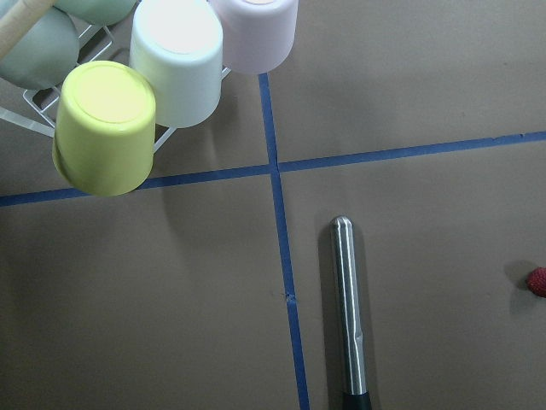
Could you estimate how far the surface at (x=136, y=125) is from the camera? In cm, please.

Depth: 25.7 cm.

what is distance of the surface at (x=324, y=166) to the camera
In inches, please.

Close to 16.1 in.

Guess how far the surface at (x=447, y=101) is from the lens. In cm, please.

Approximately 41.6 cm.

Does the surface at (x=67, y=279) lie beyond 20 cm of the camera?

Yep

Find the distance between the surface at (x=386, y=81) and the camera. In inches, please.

Depth: 16.3 in.

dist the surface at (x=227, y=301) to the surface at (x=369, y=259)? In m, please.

I get 0.152 m.

